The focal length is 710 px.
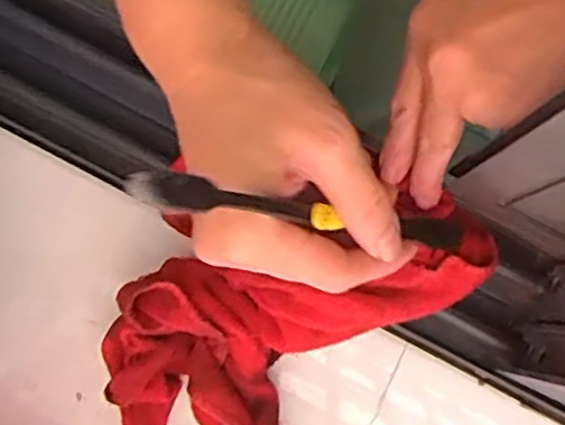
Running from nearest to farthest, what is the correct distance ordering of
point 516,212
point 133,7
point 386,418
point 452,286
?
point 133,7
point 516,212
point 452,286
point 386,418

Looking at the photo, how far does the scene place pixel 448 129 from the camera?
320mm

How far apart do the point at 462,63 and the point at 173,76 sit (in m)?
0.116

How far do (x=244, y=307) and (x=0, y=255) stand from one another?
157 mm

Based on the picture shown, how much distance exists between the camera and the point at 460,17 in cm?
28.8

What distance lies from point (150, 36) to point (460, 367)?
0.829 feet

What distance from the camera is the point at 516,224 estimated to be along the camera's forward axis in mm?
353

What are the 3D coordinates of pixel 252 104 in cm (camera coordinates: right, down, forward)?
(-1.1, -3.9, 25.6)

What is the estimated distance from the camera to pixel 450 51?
287 millimetres

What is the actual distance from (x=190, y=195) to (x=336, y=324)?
162mm

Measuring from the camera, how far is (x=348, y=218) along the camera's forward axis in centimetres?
27.9

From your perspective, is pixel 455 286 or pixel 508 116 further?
pixel 455 286

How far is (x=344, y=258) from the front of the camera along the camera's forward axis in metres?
0.283

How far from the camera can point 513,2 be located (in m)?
0.281

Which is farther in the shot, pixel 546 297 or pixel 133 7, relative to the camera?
pixel 546 297

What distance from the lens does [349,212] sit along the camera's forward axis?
27.6cm

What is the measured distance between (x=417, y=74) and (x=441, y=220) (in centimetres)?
8.7

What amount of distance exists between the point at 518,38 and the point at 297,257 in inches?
4.82

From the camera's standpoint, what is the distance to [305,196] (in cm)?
27.4

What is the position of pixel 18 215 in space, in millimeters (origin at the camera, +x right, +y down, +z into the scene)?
(-155, 2, 418)

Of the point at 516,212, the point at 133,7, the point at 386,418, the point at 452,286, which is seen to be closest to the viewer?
the point at 133,7

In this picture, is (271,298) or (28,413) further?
(28,413)

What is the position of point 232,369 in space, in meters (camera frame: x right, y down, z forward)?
(-0.026, 0.082, 0.370)
